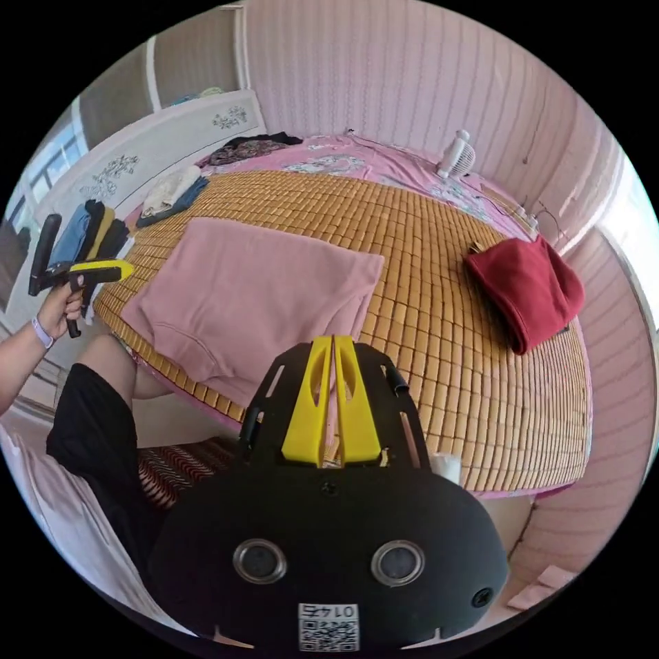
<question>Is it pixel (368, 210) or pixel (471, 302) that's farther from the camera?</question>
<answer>pixel (368, 210)</answer>
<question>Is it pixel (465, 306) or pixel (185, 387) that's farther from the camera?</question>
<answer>pixel (465, 306)</answer>
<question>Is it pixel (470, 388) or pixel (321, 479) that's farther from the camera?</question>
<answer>pixel (470, 388)</answer>
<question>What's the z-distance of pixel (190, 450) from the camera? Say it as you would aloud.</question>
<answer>thirty-nine centimetres</answer>
